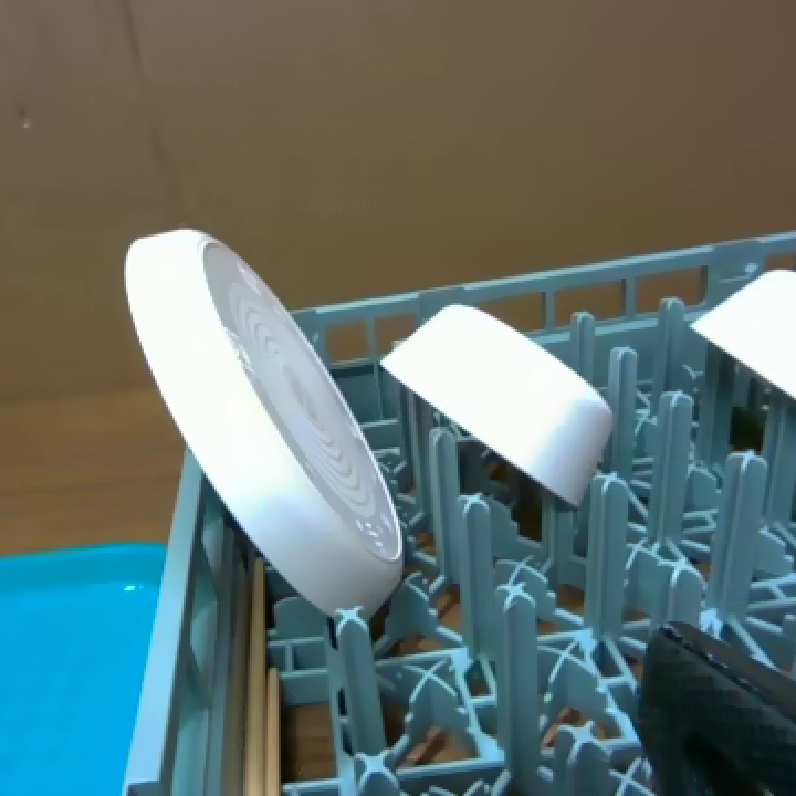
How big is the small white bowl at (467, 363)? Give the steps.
Actual size: about 10.0 cm
Edges: (420, 327), (598, 458)
Size in the image = sqrt((598 - 420)^2 + (458 - 327)^2) = 221 px
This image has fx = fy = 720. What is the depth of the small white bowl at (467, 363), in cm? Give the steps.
Distance = focal length * actual size / size in the image = 720 * 10.0 / 221 = 32.6 cm
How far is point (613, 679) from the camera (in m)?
0.276
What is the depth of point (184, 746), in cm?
19.8
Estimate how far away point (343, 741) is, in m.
0.272
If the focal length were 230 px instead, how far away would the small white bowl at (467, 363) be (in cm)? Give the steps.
Distance = focal length * actual size / size in the image = 230 * 10.0 / 221 = 10.4 cm
